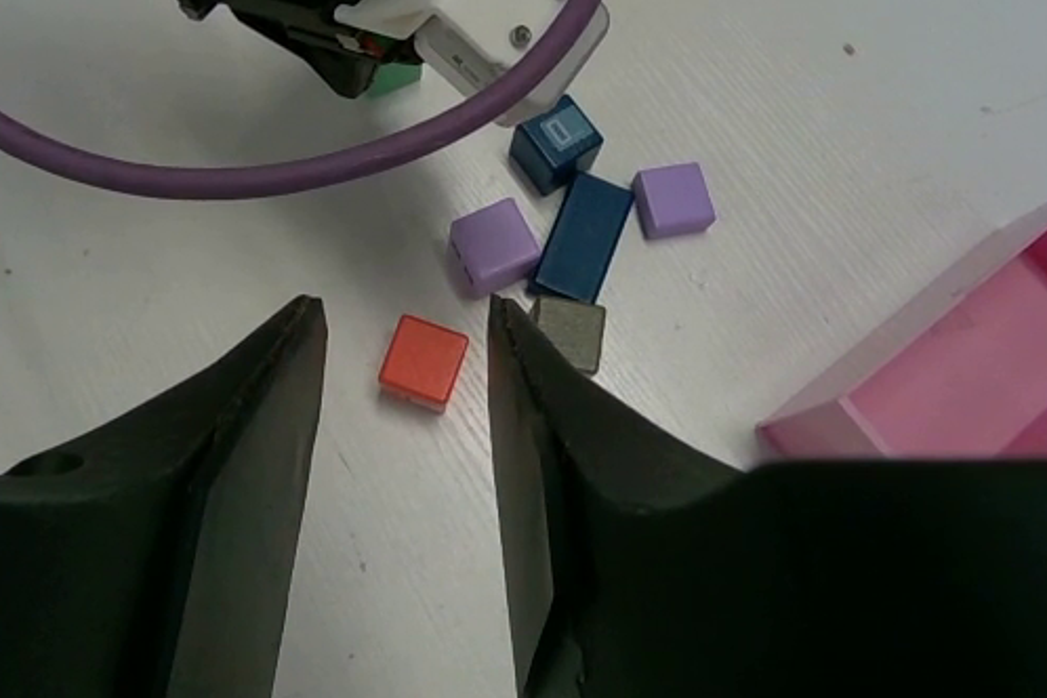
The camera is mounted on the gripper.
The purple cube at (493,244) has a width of 3cm.
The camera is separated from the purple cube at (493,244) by 35cm.
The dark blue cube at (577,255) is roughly 3cm across.
